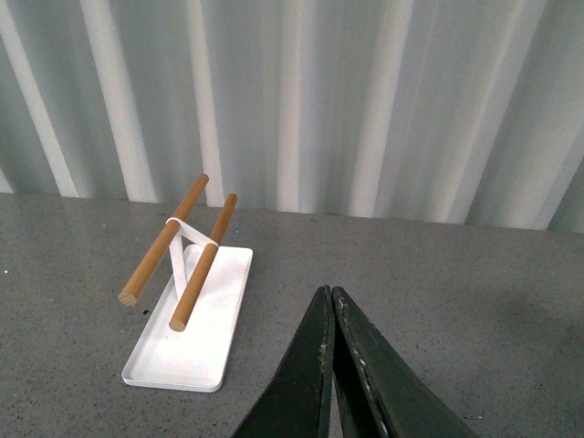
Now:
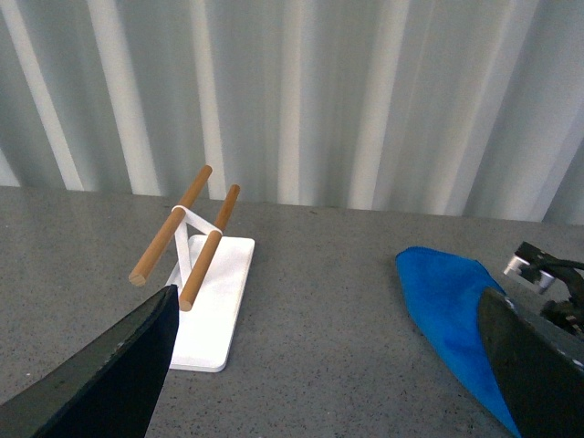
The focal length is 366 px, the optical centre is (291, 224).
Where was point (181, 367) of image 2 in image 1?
[174, 387]
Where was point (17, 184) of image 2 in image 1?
[10, 191]
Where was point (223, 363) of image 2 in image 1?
[218, 383]
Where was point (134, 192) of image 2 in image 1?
[130, 198]
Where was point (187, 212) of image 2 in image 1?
[182, 224]
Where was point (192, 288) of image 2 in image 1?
[185, 307]
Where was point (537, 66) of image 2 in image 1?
[543, 71]
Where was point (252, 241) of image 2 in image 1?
[250, 251]
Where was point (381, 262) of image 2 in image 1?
[383, 273]
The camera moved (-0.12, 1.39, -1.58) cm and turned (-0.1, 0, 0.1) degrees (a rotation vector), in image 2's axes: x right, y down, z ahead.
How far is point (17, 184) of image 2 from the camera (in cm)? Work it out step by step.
Same point in image 1: (10, 191)
Lens distortion: small
Corrected for the turn = (10, 191) rotated by (0.1, 0, -0.1) degrees = (10, 191)
Shift in x = 10 − 17 = -7 px, too small to triangulate
Estimated depth ≈ 75.0 cm
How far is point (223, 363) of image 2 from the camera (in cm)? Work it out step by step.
Same point in image 1: (218, 383)
Lens distortion: small
Corrected for the turn = (218, 383) rotated by (0.1, 0, -0.1) degrees = (218, 382)
Shift in y = 382 − 363 = 19 px
Pixels from centre = 382 − 224 = 158 px
Depth = (focal length × move down − pixels from centre × move ahead) ÷ shift = (366 × 1.39 − 158 × (-1.58)) ÷ 19 = (508.74 − (-249.64)) ÷ 19 = 758.38 ÷ 19 = 39.9 cm
